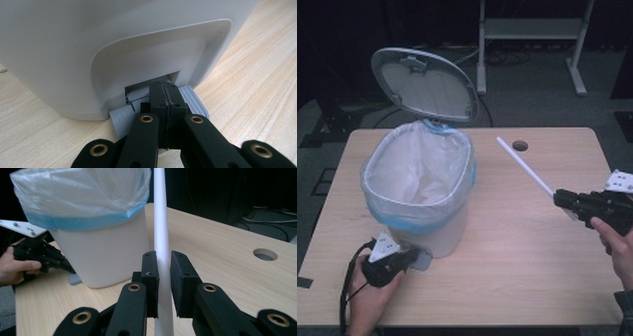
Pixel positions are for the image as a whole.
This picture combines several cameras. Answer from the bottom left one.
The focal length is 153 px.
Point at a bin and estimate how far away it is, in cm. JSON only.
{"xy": [101, 255], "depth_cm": 29.0}
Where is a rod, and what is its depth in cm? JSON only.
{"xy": [161, 238], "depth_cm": 11.4}
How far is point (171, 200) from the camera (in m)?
1.519
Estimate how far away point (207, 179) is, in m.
1.382
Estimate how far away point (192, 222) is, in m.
0.537
